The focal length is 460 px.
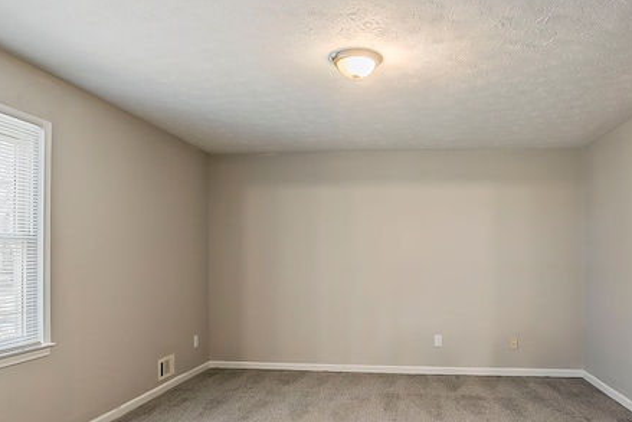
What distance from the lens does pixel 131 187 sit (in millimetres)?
3776

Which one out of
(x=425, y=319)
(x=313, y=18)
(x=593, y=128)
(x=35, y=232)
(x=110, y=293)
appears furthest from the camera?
(x=425, y=319)

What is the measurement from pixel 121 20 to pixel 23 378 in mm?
2087

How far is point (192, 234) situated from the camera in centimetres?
485

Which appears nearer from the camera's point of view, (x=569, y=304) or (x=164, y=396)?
(x=164, y=396)

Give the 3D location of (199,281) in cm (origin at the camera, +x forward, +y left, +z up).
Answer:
(500, 127, -77)

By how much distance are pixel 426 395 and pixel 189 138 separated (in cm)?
331

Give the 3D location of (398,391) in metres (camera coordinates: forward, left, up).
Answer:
(4.24, -0.77, -1.68)

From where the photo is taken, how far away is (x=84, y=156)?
3.24 meters

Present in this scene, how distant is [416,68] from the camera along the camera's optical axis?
286 cm

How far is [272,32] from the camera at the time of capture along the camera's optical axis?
93.9 inches

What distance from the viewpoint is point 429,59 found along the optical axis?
2.72 m

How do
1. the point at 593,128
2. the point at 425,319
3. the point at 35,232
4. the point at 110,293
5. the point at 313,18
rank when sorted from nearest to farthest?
the point at 313,18, the point at 35,232, the point at 110,293, the point at 593,128, the point at 425,319

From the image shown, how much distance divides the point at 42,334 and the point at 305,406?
207 cm

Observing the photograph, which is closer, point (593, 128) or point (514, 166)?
point (593, 128)

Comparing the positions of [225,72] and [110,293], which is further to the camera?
[110,293]

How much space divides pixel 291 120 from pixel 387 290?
7.11 feet

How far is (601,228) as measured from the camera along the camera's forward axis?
14.3 ft

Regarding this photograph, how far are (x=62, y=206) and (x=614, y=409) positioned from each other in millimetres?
4423

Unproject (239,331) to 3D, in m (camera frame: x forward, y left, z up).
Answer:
(5.17, 0.86, -1.37)

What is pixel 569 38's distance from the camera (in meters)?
2.42

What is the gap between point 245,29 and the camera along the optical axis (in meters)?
2.36

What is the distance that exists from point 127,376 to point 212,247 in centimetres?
191
